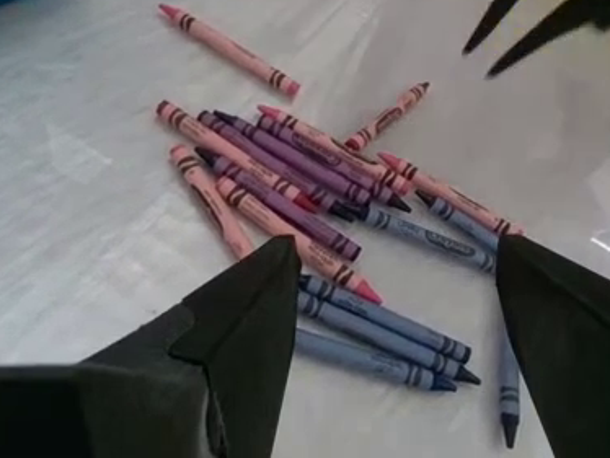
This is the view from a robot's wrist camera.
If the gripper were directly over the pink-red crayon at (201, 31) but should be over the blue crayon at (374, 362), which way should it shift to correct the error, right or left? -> Right
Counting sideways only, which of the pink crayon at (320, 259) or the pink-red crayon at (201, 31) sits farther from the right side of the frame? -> The pink-red crayon
